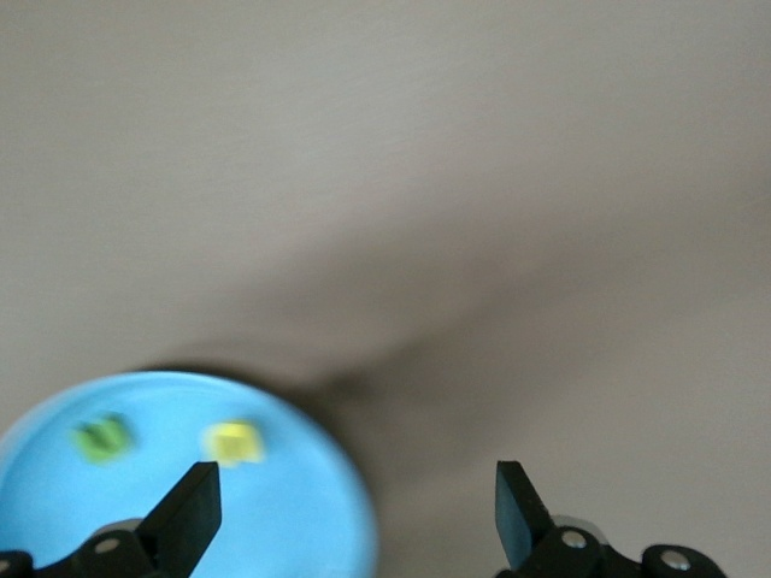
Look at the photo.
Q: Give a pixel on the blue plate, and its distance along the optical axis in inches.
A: <289, 518>, 10.4 inches
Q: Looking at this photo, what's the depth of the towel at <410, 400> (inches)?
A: Not visible.
